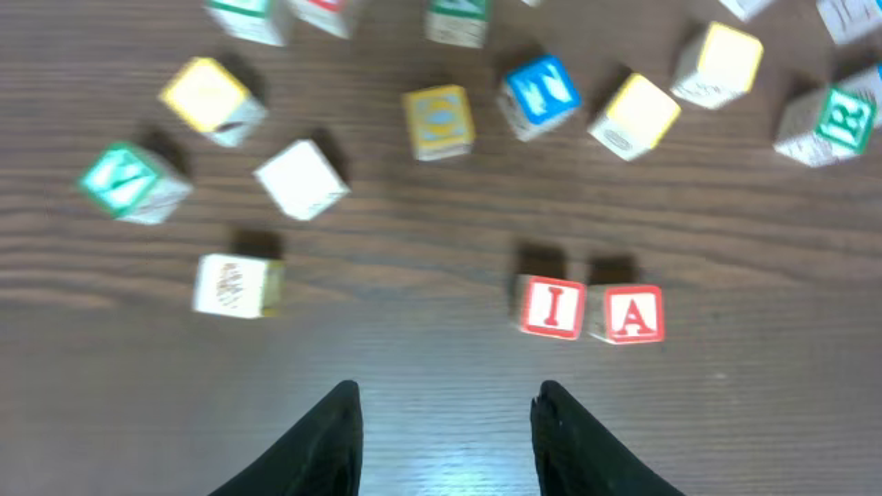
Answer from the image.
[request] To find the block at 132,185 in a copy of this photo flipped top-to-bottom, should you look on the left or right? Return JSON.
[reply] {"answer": "left"}
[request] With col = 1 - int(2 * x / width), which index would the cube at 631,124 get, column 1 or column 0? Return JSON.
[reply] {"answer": "column 0"}
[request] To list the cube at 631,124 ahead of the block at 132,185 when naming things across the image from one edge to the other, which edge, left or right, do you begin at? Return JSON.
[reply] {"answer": "right"}
